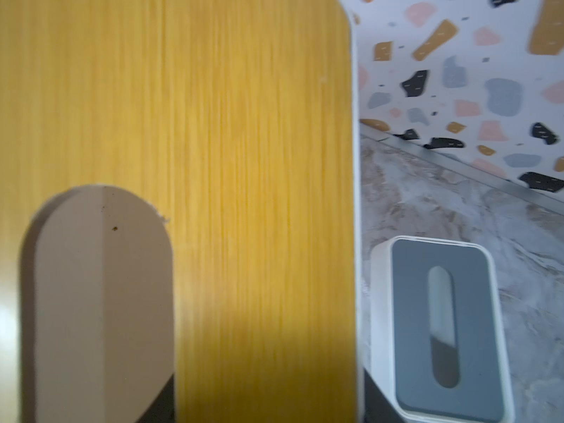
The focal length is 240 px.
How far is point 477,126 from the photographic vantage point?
342 millimetres

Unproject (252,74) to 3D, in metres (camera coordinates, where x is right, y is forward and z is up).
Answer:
(-0.008, 0.063, 0.034)

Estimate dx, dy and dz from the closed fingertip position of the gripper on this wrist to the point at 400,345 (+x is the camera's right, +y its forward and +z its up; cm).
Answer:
(13.5, 17.5, -8.9)

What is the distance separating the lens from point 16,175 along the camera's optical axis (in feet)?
0.194

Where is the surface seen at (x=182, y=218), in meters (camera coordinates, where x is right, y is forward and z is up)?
(-0.026, 0.060, -0.002)

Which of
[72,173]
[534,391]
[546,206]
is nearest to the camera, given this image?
[72,173]

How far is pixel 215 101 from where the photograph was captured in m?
0.062

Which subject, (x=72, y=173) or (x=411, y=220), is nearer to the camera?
(x=72, y=173)

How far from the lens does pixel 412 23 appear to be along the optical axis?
27.6 cm

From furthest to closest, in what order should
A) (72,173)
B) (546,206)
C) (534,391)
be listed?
1. (546,206)
2. (534,391)
3. (72,173)

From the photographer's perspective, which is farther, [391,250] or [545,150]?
[545,150]

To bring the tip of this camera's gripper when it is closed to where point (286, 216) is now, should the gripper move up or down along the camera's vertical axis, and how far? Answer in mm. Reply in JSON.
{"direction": "up", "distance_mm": 49}

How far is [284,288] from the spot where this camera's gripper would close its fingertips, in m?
0.049

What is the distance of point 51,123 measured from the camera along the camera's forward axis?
0.197 feet

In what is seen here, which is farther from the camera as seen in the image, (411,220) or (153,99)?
(411,220)

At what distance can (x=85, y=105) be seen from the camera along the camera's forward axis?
61 mm

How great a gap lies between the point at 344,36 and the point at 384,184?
350 mm

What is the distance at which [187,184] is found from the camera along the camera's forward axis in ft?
0.200

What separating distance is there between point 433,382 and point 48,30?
371 mm

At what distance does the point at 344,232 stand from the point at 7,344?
0.092 m

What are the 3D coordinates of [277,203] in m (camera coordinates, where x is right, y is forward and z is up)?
(-0.001, 0.062, 0.002)

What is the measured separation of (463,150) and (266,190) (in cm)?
44.3

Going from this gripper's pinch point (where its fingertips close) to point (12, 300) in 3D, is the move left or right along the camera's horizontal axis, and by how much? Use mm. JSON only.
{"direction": "left", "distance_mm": 67}

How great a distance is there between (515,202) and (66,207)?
0.522 metres

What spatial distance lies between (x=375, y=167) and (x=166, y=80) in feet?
1.236

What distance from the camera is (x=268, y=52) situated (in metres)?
0.063

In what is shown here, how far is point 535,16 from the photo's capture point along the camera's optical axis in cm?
22.9
